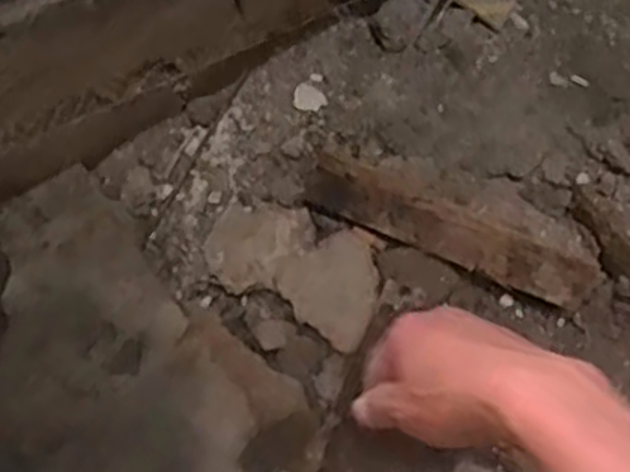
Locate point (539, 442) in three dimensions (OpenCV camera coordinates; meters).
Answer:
(0.101, 0.093, 0.389)

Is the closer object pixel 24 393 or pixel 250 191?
pixel 24 393

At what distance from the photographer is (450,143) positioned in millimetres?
717

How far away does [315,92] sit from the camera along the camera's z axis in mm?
737

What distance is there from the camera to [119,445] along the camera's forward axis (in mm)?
628

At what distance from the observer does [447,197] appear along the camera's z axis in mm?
716

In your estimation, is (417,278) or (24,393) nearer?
(24,393)

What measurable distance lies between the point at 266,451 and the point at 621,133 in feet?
1.251

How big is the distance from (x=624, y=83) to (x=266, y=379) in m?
0.382

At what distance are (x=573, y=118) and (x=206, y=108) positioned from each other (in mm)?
312

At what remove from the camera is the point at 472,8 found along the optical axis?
2.383ft

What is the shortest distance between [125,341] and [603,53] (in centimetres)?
45.9

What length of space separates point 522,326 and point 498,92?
7.81 inches

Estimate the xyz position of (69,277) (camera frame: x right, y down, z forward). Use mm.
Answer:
(-195, 32, 679)

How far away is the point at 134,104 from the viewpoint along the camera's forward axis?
68.9cm

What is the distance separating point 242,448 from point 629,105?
1.361 feet

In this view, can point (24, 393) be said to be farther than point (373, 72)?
No

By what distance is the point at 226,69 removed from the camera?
0.717 metres

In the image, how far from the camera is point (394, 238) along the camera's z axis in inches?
27.50

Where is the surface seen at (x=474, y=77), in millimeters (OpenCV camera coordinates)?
(136, -135, 717)

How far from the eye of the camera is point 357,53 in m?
0.738
